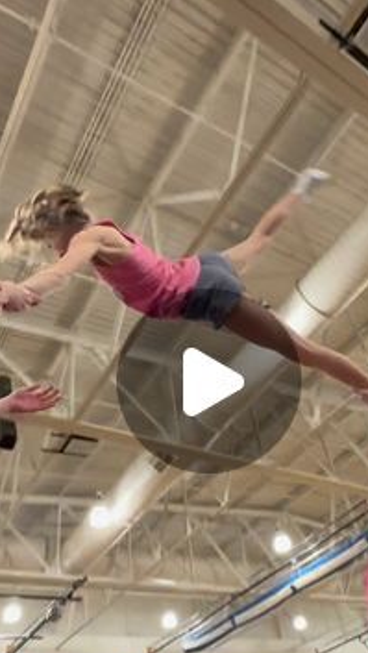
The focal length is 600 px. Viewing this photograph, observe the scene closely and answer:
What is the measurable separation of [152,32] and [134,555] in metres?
7.23

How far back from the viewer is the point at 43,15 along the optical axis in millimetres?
3351

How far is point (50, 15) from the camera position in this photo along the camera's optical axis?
306 cm

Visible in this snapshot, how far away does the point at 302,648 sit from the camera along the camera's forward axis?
33.2 feet

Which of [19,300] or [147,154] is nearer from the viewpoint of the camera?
[19,300]

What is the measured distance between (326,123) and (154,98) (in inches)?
43.6

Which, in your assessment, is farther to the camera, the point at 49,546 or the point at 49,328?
the point at 49,546

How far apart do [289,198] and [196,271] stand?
65cm

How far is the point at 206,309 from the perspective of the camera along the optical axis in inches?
70.6

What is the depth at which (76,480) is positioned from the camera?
283 inches

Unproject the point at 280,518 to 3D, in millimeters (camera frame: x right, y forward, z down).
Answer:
(1379, 8371, 2764)

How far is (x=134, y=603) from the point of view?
30.2 feet

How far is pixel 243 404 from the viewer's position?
194cm

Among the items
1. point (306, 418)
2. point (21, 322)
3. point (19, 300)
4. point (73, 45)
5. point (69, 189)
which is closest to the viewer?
point (19, 300)

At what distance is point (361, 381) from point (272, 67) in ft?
7.57

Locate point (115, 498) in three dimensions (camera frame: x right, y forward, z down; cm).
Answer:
(-66, 569, 166)

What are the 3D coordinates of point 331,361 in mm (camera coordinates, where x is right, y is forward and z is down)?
(500, 2009, 121)

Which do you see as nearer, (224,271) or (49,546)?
(224,271)

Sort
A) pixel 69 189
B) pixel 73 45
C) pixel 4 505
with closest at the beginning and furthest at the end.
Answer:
pixel 69 189 → pixel 73 45 → pixel 4 505

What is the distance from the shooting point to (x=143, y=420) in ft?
6.67

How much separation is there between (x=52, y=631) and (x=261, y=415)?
765 cm

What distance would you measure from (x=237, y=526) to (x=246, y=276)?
5.19 m

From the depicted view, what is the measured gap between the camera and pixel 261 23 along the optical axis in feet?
8.10
